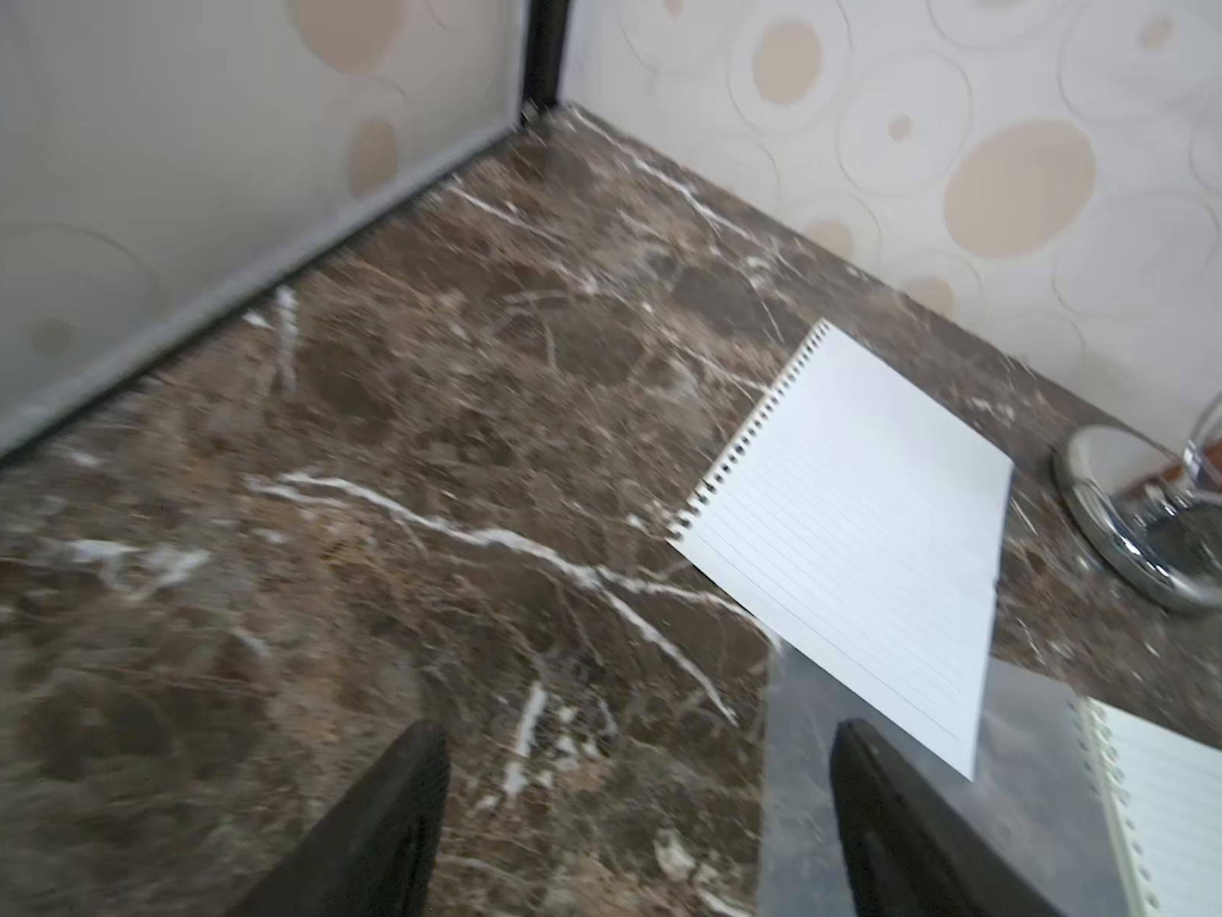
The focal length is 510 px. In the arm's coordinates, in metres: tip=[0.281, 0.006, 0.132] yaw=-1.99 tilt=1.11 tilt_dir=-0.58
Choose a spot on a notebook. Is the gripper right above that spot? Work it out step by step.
Notebook: pixel (842, 517)
Spot straight below the gripper: (536, 798)
Gap right in the image ~ 0.171 m
Gap up in the image ~ 0.139 m
Image right, in the arm's axes = (cos(yaw), sin(yaw)) = (cos(-1.99), sin(-1.99)) = (-0.407, -0.913)
Image up, in the arm's axes = (-sin(yaw), cos(yaw)) = (0.913, -0.407)
Move = gap right * image right + gap up * image up = 0.171 * (-0.407, -0.913) + 0.139 * (0.913, -0.407) = (0.057, -0.213) m
New position = tip + move = (0.281, 0.006) + (0.057, -0.213) = (0.338, -0.207) m
Length of the move = sqrt(0.057**2 + (-0.213)**2) = 0.220 m
Lined up (within 0.02 m)? 0.220 >= 0.02, so no
